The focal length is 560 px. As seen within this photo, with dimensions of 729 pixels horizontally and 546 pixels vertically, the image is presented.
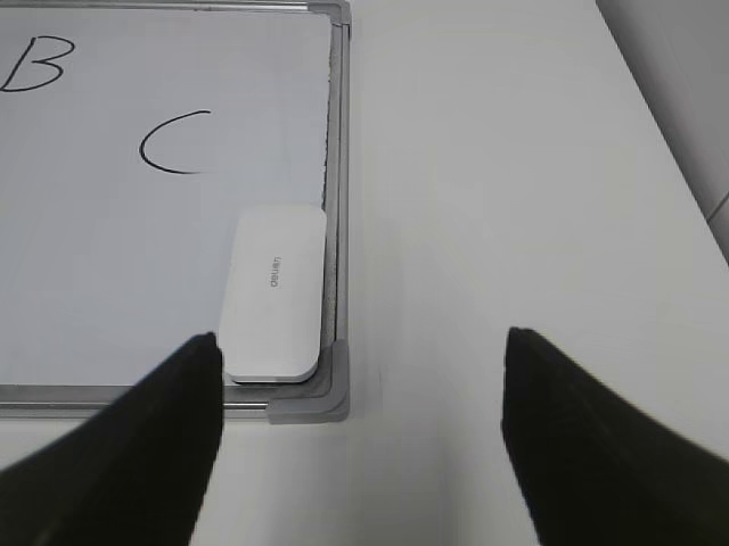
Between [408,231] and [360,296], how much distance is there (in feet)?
0.23

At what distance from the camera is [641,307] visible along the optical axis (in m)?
0.39

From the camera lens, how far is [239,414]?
1.096 ft

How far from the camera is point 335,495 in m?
0.31

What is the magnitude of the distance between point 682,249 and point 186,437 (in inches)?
16.66

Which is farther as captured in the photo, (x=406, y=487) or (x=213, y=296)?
(x=213, y=296)

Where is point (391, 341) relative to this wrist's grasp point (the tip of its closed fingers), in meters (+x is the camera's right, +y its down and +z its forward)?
(0.017, 0.034, 0.249)

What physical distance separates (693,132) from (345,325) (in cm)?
35.1

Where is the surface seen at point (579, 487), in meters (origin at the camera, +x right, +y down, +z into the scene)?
(0.033, 0.036, 0.087)

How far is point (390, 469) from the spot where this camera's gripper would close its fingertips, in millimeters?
224

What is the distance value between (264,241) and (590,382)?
12.61 inches

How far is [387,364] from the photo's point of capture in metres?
0.36

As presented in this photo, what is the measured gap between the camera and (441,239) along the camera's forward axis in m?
0.42

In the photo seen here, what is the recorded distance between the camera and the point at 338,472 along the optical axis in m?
0.32

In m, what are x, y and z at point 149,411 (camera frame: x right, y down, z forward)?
(-0.033, 0.024, 0.086)

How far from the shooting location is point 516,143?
1.608ft

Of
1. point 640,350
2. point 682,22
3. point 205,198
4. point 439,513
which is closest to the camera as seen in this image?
point 439,513

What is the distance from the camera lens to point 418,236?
0.42m

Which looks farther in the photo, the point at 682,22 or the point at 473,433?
the point at 682,22

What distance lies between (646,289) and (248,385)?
11.11 inches

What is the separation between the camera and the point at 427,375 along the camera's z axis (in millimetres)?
356

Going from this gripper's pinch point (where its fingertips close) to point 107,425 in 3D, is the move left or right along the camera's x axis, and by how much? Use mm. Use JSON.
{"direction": "left", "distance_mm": 36}

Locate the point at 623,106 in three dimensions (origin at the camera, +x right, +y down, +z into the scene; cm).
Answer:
(23.9, -13.6, 52.4)

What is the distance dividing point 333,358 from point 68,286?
0.628ft

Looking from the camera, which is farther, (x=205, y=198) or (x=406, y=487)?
(x=205, y=198)

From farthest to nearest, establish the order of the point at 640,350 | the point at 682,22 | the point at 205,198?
the point at 682,22 → the point at 205,198 → the point at 640,350

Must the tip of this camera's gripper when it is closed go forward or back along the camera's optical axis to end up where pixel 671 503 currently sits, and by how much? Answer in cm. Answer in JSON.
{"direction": "back", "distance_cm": 5.7}
